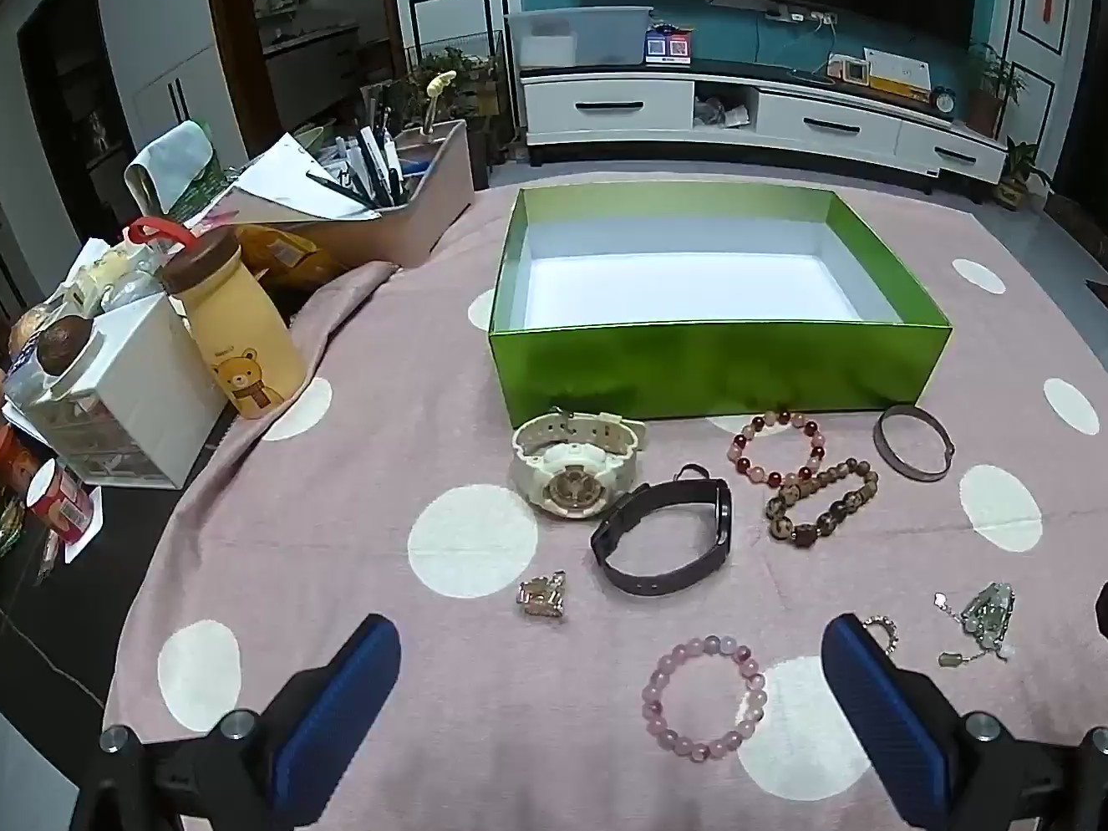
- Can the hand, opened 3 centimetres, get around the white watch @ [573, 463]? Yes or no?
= No.
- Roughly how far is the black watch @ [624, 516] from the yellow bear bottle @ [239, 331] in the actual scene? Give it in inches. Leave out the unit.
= 11.4
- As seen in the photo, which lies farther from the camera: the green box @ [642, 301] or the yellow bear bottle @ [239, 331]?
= green box
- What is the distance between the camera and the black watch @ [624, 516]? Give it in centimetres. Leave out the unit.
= 25.6
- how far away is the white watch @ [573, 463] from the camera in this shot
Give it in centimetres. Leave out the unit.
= 24.4
